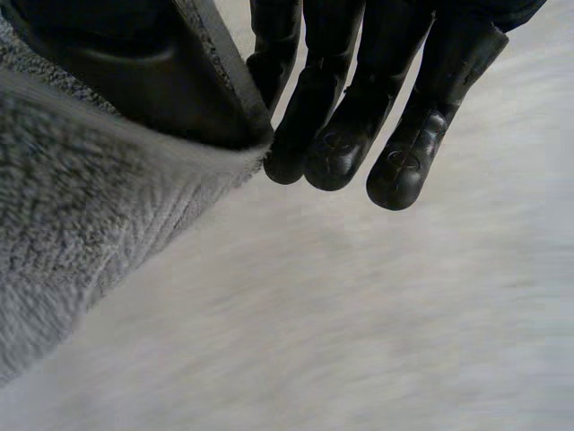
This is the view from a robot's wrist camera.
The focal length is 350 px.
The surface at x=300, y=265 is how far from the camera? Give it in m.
0.53 m

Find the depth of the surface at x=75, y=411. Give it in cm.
46 cm

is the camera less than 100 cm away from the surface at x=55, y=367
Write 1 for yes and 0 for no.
1

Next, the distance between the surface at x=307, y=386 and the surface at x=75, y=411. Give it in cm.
31 cm

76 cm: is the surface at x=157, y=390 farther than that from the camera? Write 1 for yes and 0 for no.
0

